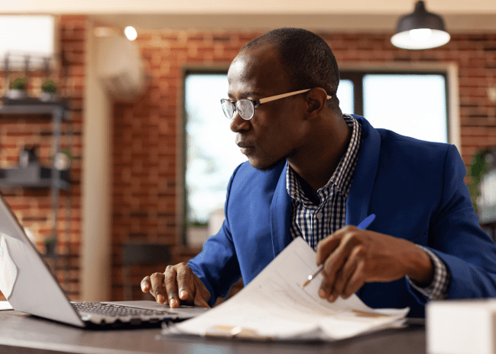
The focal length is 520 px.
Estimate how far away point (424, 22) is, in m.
3.227
